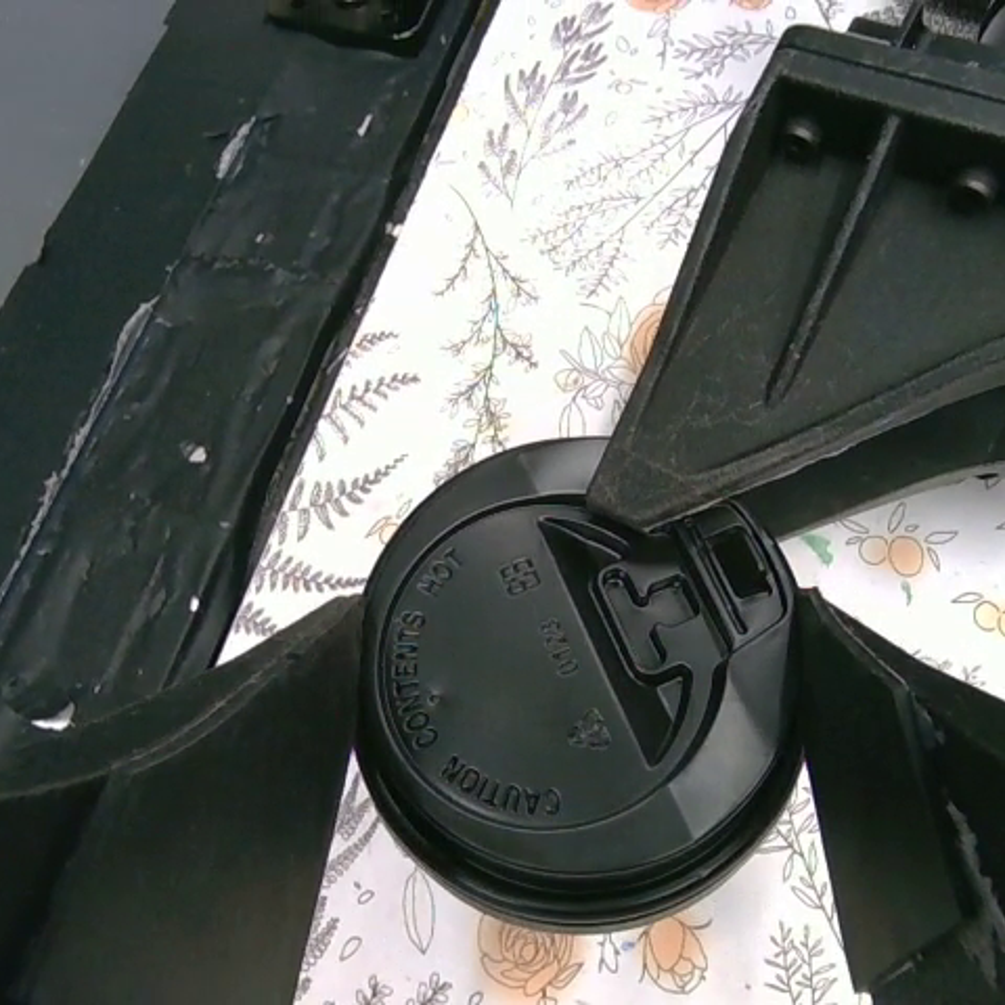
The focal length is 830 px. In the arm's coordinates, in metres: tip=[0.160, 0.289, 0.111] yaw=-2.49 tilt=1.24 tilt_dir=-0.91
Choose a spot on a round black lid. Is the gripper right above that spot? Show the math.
Round black lid: at (578, 748)
Spot straight below the gripper: (579, 617)
Offset right in the image ≈ 0.000 m
Offset up in the image ≈ -0.023 m
Image right, in the arm's axes = (cos(yaw), sin(yaw)) = (cos(-2.49), sin(-2.49)) = (-0.795, -0.606)
Image up, in the arm's axes = (-sin(yaw), cos(yaw)) = (0.606, -0.795)
Move = offset right · image right + offset up · image up = 0.000 · (-0.795, -0.606) + (-0.023) · (0.606, -0.795) = (-0.014, 0.018) m
Target = tip + move = (0.160, 0.289) + (-0.014, 0.018) = (0.146, 0.307) m
Distance to move = √((-0.014)² + 0.018²) = 0.023 m
Lined up (within 0.02 m)? 0.023 ≥ 0.02, so no
